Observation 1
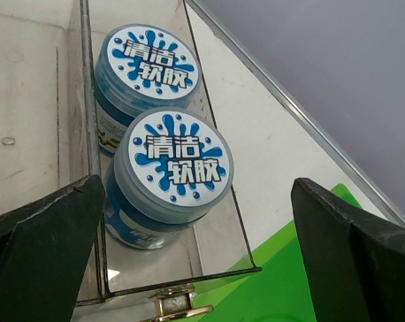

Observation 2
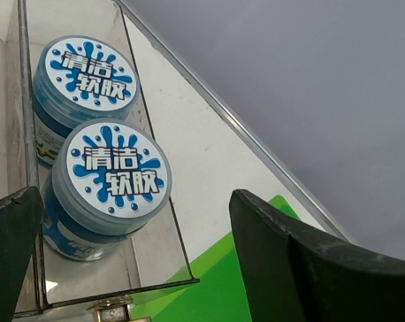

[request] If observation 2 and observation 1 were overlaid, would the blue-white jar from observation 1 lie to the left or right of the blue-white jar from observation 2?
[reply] right
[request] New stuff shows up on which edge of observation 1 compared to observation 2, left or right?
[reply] left
